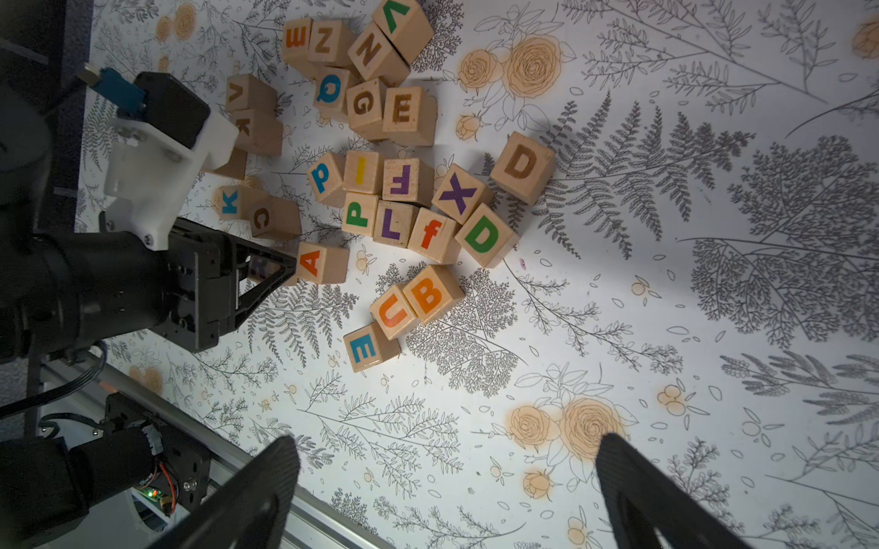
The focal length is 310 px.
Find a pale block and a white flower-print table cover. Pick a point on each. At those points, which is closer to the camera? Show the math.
Pale block: at (435, 292), depth ≈ 21.6 cm
White flower-print table cover: at (673, 317), depth ≈ 19.1 cm
Depths: 19.1 < 21.6
Closer to the camera: white flower-print table cover
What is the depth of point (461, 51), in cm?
23.6
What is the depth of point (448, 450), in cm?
24.6
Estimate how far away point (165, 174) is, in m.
0.176
